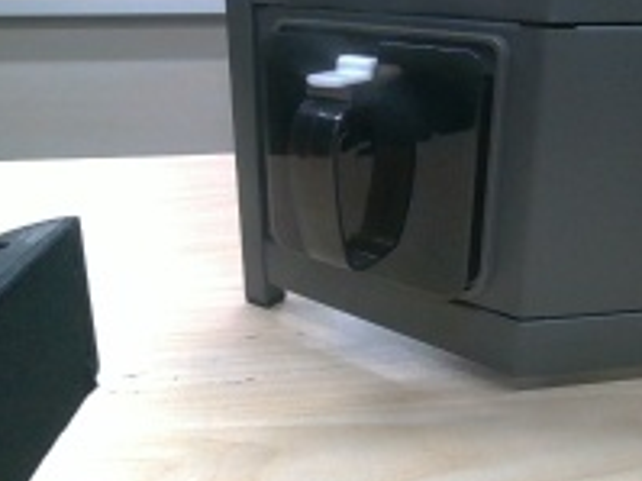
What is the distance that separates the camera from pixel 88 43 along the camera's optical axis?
5.021 ft

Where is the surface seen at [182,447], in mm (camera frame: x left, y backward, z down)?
(34, -181, 51)

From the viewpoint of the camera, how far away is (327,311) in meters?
0.25

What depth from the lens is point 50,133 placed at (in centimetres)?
159.5

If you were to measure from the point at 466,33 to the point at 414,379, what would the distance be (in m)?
0.10

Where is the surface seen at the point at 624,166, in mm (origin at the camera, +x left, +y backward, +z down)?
(-78, -175, -19)

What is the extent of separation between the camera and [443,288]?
0.19m

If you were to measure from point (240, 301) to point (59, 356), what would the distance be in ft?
0.56

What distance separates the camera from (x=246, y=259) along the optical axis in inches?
9.80

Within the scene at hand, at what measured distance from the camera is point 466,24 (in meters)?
0.17

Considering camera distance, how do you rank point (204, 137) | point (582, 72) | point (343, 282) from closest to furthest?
point (582, 72), point (343, 282), point (204, 137)

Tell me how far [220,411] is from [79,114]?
4.990 ft

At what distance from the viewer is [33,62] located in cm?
152.9

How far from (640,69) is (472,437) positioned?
0.333ft

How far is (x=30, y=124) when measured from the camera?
158.0cm

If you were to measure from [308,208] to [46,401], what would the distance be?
10.1 centimetres

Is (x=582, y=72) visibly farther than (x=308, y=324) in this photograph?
No

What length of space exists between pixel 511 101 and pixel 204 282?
0.15m

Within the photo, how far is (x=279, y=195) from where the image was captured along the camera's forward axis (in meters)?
0.22

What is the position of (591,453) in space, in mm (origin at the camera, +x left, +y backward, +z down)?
(-67, -174, 53)

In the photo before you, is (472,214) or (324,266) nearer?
(472,214)

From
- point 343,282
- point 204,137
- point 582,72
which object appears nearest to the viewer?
point 582,72

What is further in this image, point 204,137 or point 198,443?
point 204,137
